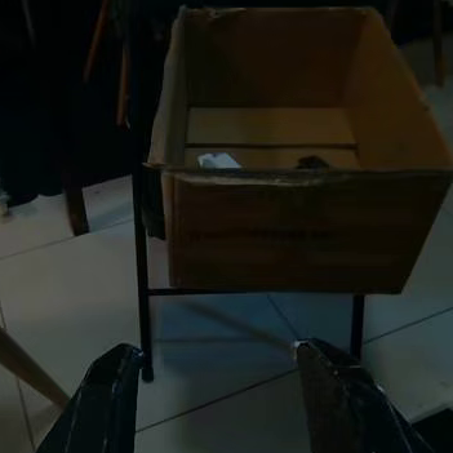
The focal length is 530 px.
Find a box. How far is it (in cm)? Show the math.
Position in the image: (300, 212)
Edges: (150, 152), (449, 152)
Size in the image = 449 − 150 = 299 px
Real size ≈ 31.2 cm
Distance = focal length × real size ÷ size in the image = 530 × 31.2 ÷ 299 = 55.3 cm
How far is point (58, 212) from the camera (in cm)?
133.5
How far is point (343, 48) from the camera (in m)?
0.852
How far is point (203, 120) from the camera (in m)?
0.901
